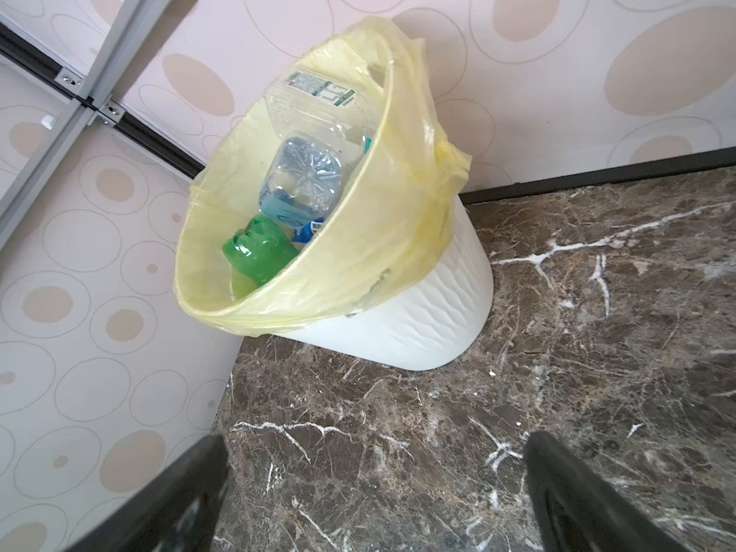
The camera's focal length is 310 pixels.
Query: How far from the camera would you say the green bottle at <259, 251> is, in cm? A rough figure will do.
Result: 32
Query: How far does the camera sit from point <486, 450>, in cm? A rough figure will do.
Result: 35
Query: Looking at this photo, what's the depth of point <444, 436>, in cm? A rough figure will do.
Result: 38
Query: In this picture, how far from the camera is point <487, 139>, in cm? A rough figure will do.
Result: 43
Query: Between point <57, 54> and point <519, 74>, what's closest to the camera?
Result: point <519, 74>
